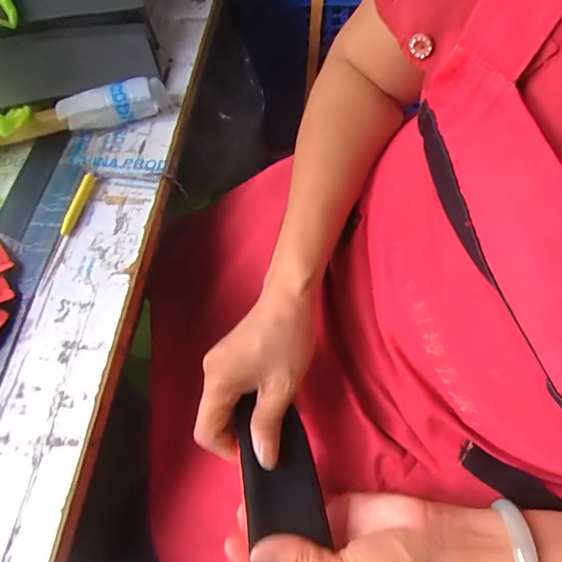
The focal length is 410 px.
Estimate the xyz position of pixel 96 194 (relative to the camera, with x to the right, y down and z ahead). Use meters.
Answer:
(-0.197, -0.093, 0.433)

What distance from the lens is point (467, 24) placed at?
0.185 metres

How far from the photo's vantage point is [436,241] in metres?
0.256

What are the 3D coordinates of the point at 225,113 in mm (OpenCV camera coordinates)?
(-106, -319, 774)

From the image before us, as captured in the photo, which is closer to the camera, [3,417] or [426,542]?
[426,542]

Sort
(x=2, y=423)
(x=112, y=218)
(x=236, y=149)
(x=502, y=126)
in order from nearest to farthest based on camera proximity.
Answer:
(x=502, y=126), (x=2, y=423), (x=112, y=218), (x=236, y=149)

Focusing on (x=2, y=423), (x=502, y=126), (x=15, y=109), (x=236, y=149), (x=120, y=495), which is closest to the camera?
(x=502, y=126)

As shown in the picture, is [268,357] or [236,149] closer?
[268,357]

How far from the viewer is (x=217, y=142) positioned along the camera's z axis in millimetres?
804

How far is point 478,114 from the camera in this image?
7.73 inches

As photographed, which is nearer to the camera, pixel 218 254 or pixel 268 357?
pixel 268 357

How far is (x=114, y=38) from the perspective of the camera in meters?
0.487

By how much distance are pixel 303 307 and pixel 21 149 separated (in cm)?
39.4

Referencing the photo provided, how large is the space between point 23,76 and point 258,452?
53.5 cm

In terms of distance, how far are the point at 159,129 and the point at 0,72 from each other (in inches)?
8.57

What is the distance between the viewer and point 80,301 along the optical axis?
0.381m

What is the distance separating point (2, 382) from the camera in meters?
0.345

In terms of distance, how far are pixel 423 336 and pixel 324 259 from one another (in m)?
0.091

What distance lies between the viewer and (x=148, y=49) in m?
0.502

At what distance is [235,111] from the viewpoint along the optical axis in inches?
31.20

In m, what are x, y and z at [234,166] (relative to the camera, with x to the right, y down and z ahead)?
(-0.099, -0.245, 0.869)

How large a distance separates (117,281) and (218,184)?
18.70 inches

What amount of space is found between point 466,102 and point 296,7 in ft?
3.271
